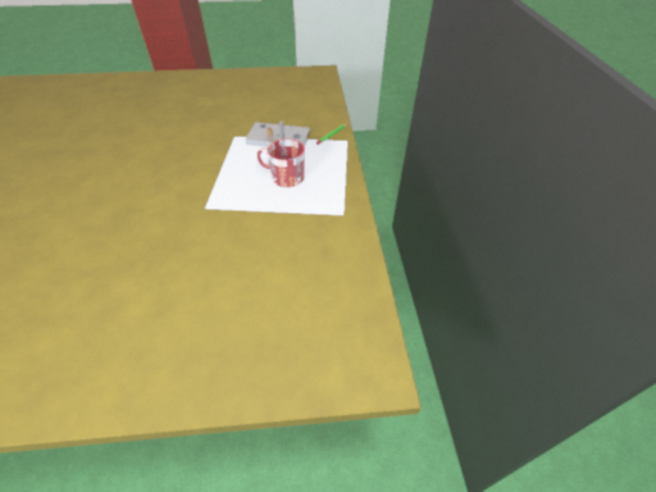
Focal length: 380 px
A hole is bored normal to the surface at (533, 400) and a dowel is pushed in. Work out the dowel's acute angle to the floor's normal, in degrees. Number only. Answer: 90
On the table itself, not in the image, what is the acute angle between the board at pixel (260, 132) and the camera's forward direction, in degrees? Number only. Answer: 80
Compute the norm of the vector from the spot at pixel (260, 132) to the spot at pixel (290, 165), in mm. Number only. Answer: 236
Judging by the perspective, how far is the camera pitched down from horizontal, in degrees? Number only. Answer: 48
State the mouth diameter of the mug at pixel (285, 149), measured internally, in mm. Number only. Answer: 77
